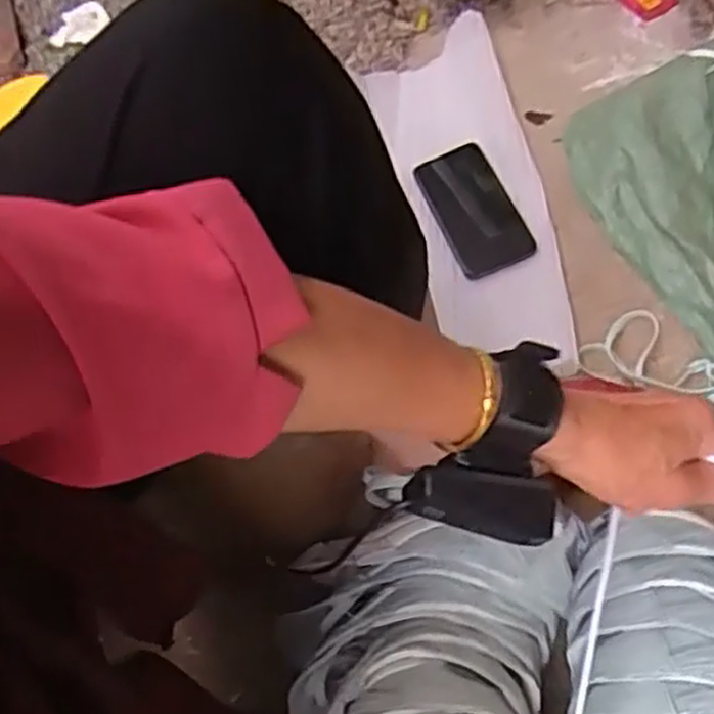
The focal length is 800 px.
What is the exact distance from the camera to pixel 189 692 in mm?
514

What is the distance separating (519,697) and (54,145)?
0.43 m

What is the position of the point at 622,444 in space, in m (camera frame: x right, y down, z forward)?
(0.131, 0.046, 0.402)

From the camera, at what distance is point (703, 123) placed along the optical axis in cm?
80.0

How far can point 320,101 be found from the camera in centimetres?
39.0

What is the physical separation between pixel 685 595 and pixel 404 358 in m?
0.29

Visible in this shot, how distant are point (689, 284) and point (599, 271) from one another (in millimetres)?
82

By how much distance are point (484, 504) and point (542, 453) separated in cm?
4.0

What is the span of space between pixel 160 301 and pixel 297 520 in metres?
0.37

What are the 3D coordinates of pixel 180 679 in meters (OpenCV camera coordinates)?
(-0.119, 0.218, 0.511)

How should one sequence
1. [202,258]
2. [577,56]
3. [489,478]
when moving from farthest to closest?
[577,56] > [489,478] > [202,258]

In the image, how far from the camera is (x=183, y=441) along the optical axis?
11.94 inches

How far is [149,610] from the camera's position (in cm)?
43.1

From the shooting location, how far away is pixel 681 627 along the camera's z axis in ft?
1.61

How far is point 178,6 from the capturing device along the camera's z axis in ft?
1.07

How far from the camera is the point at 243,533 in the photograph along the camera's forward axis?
609 mm

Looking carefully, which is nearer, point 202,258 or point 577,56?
point 202,258

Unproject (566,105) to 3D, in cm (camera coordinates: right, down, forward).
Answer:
(21.7, -25.9, 87.7)

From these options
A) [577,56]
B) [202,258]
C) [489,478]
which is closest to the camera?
[202,258]

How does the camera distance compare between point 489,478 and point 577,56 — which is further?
point 577,56

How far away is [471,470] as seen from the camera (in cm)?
39.0

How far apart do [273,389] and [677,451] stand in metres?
0.22
